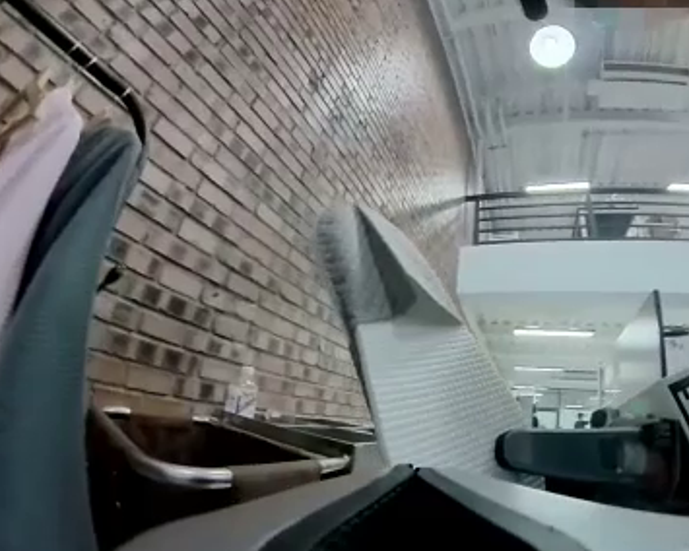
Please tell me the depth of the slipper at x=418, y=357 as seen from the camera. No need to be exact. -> About 0.18m.
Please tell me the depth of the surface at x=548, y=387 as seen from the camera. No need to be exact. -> About 4.33m.
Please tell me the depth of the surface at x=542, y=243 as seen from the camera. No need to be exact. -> About 2.70m.
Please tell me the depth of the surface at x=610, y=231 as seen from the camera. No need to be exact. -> About 2.51m.
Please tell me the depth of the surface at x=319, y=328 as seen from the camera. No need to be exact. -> About 1.11m.
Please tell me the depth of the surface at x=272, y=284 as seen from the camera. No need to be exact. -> About 0.94m.
